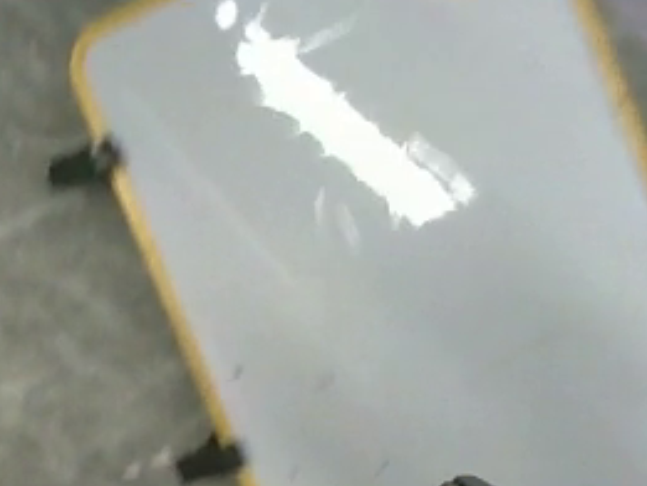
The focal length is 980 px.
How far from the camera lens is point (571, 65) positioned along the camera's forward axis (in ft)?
1.38

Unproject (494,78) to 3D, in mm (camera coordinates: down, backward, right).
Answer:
(-66, -424, 69)

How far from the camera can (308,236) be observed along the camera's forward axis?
0.43 m

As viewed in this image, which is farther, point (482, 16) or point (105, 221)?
point (105, 221)

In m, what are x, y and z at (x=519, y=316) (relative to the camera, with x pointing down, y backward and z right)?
(0.032, -0.424, 0.081)

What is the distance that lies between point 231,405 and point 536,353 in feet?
0.44

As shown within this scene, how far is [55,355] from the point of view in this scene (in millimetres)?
436

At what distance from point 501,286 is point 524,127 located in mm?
66

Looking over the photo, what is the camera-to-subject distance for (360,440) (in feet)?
1.41

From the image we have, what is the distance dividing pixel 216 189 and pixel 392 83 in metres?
0.09

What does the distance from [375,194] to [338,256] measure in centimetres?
3.1

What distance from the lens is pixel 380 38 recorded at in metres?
0.43

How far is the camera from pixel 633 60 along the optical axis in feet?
2.05

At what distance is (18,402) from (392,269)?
6.96 inches

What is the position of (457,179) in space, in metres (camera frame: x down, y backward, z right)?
(-0.025, -0.426, 0.055)

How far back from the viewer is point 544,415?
42.4 centimetres

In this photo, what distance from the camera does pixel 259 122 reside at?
0.43m

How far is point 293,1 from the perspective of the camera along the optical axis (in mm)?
431

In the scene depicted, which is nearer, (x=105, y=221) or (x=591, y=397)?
(x=591, y=397)

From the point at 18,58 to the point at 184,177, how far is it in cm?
10.4
